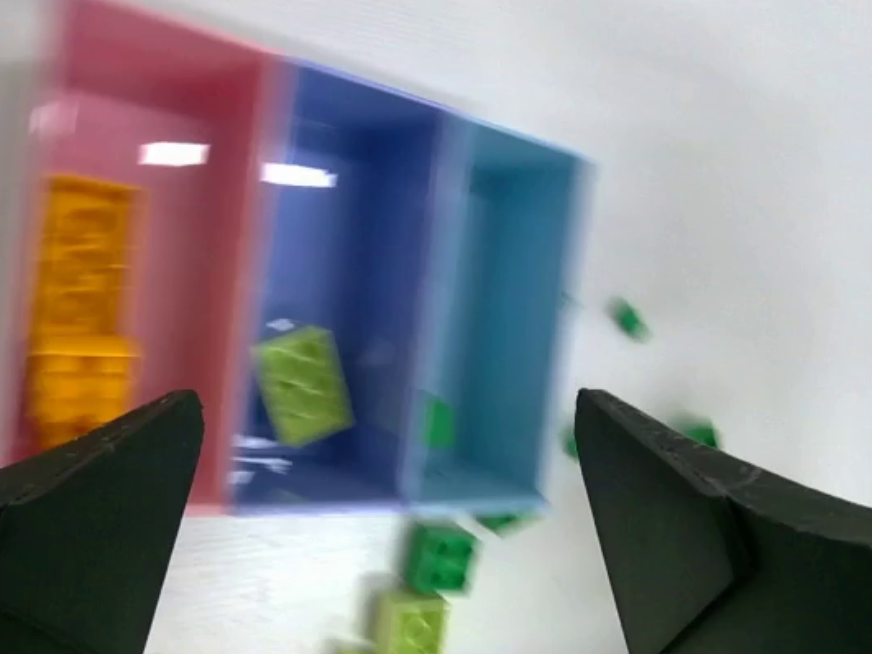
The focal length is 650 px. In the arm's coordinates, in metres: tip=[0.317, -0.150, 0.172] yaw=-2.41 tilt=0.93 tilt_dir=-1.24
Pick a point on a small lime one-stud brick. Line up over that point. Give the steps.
Small lime one-stud brick: at (299, 372)
Spot straight below the gripper: (230, 350)
Error right in the picture ≈ 0.025 m
Error up in the picture ≈ -0.009 m
Picture right, in the arm's axes = (cos(yaw), sin(yaw)) = (cos(-2.41), sin(-2.41)) = (-0.744, -0.668)
Picture up, in the arm's axes = (-sin(yaw), cos(yaw)) = (0.668, -0.744)
Move = error right * picture right + error up * picture up = 0.025 * (-0.744, -0.668) + (-0.009) * (0.668, -0.744) = (-0.025, -0.010) m
Target = tip + move = (0.317, -0.150) + (-0.025, -0.010) = (0.292, -0.160) m
Length of the move = sqrt((-0.025)^2 + (-0.010)^2) = 0.027 m
Lined up before moving (within 0.02 m)? 0.027 >= 0.02, so no
